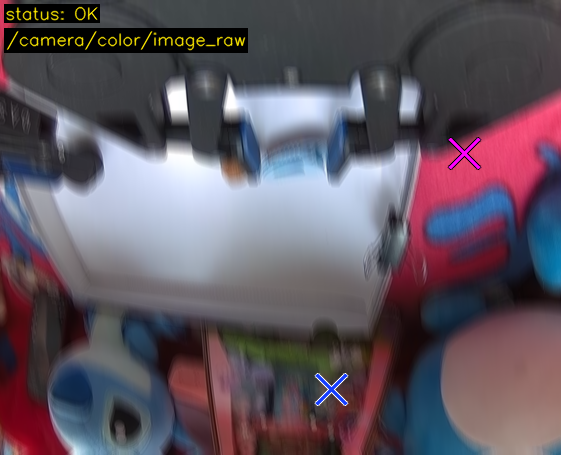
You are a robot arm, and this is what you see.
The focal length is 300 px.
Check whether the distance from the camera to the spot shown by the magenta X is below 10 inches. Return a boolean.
True
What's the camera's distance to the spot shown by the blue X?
8 inches
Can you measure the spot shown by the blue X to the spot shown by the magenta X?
8 inches
